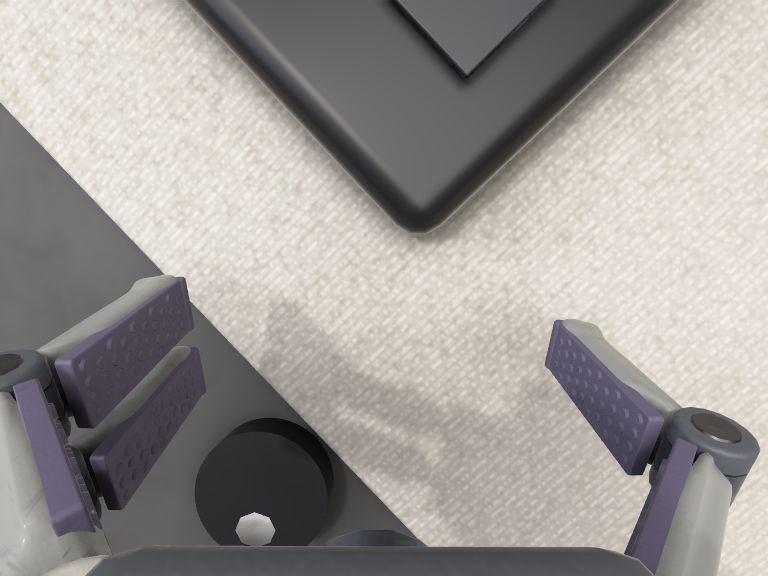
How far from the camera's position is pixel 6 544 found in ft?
0.155

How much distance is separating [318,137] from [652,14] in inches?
4.91

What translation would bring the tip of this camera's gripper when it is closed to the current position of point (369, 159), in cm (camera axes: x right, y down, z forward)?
(-0.2, -6.4, 0.6)

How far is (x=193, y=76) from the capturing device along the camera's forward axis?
0.536ft

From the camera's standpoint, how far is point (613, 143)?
156 mm

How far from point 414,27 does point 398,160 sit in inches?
1.79

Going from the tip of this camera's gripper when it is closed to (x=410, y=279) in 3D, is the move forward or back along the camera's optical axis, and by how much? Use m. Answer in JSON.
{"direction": "forward", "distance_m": 0.033}

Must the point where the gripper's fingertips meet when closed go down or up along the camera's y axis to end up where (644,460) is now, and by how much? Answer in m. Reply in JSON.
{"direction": "down", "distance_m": 0.023}

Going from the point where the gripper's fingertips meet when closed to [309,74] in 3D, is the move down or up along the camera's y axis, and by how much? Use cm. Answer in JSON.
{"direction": "up", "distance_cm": 9.4}

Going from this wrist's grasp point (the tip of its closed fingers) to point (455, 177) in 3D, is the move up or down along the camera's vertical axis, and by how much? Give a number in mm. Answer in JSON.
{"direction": "up", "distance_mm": 57}

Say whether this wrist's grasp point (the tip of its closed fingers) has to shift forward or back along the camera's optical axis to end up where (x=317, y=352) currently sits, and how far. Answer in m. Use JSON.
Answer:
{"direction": "forward", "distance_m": 0.037}

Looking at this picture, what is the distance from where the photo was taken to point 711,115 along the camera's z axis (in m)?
0.153

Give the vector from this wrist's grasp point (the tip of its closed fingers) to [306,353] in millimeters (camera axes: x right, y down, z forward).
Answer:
(-31, 11, 38)

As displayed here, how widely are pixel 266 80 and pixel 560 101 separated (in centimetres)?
10.8

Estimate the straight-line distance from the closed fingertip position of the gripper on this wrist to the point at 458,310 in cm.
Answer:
4.9

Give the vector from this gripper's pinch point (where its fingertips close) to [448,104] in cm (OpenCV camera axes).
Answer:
(2.6, -8.2, 0.3)

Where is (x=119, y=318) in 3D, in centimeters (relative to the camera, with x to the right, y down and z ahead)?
(-6.5, 0.8, 9.4)

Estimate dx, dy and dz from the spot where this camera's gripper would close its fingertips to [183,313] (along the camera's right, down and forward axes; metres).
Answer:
(-0.059, -0.010, -0.012)

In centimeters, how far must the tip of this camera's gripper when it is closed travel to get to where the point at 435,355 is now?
4.4

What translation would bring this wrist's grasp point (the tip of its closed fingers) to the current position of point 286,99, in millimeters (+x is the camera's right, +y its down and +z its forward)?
(-33, -88, 11)
